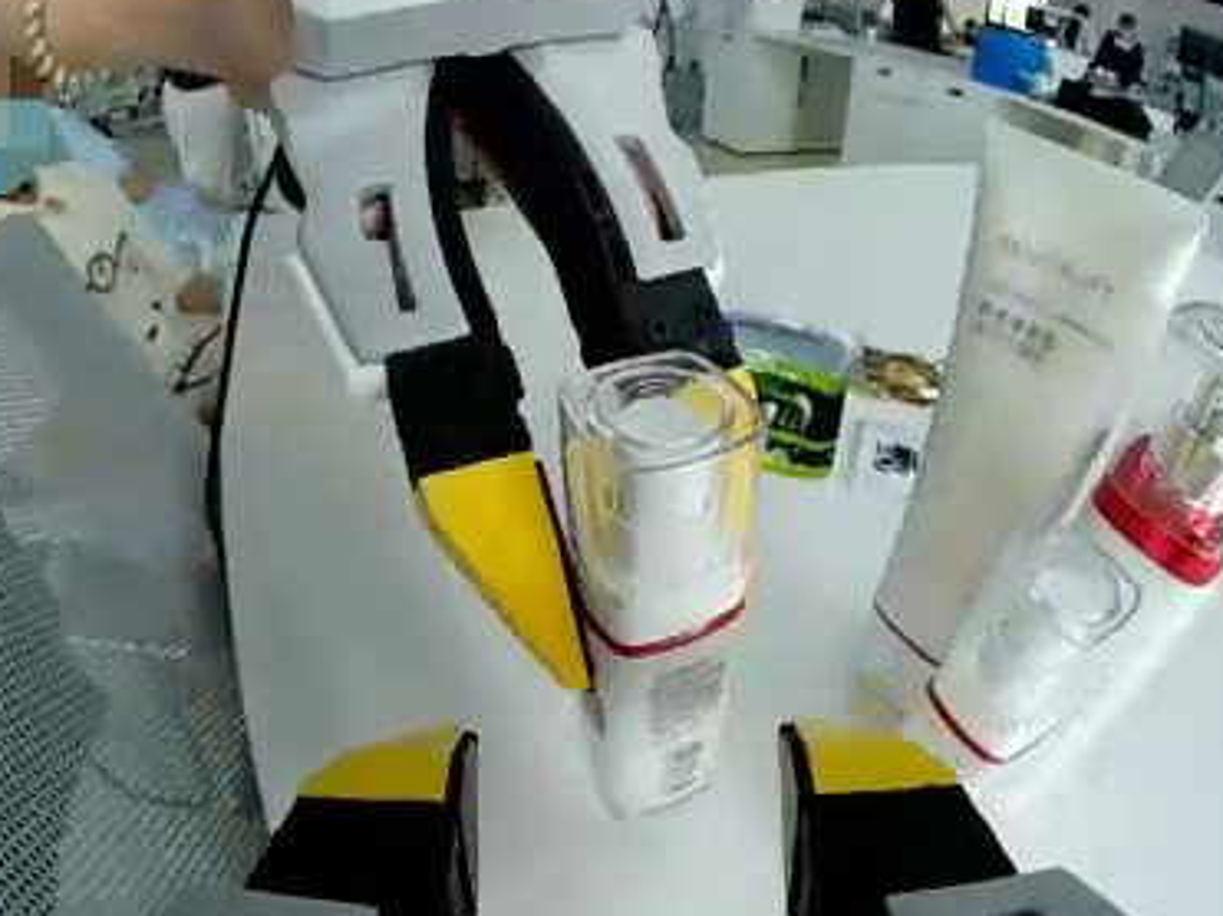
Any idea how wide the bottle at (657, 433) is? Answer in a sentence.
It measures about 3.0 cm.
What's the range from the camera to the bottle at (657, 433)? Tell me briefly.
Looks like 10.3 cm.
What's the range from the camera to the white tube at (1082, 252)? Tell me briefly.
Around 13.1 cm.
